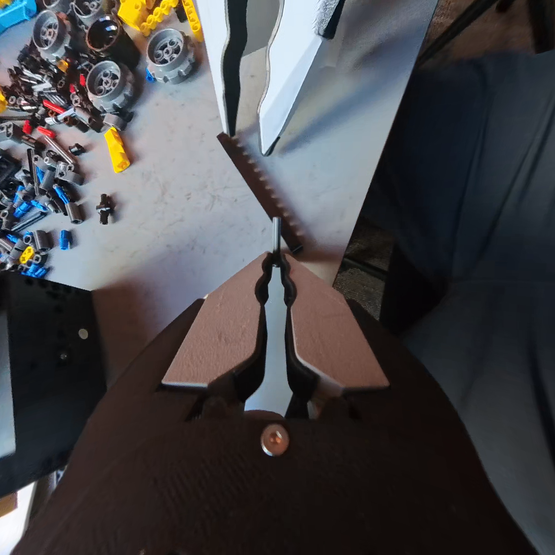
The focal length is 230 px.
The black toothed rack at (260, 192) closer than 250mm to the lens? True or false? true
Pick the nearer of pixel (136, 19) and the thin dark grey axle at (275, 236). the thin dark grey axle at (275, 236)
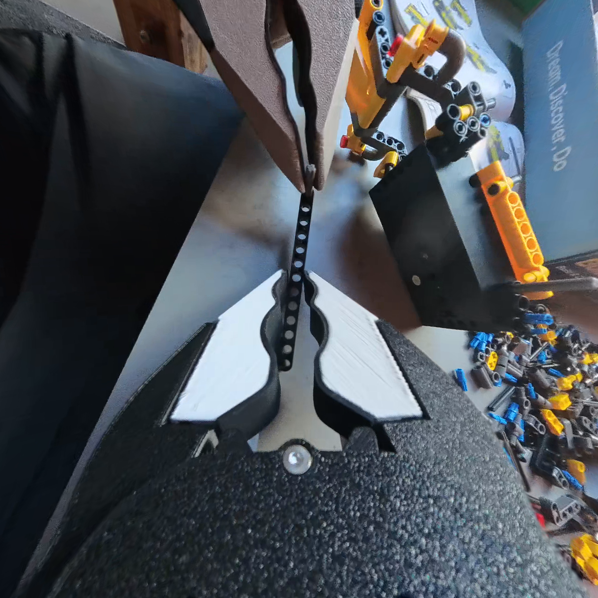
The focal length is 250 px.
Pixel (64, 240) closer than 100mm to the lens? True or false? false
Pick the nearer of the grey table at (226, 258) and pixel (43, 266). the grey table at (226, 258)
